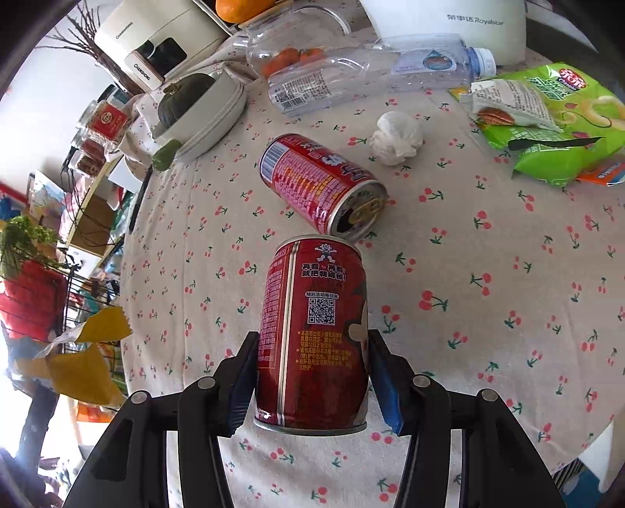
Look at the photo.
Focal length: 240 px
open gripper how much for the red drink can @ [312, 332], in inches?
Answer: Around 1.8 in.
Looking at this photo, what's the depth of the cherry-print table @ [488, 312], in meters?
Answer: Around 0.114 m.
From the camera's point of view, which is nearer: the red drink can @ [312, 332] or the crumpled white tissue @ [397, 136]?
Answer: The red drink can.
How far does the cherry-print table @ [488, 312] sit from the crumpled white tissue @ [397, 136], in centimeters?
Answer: Around 13.2 cm.
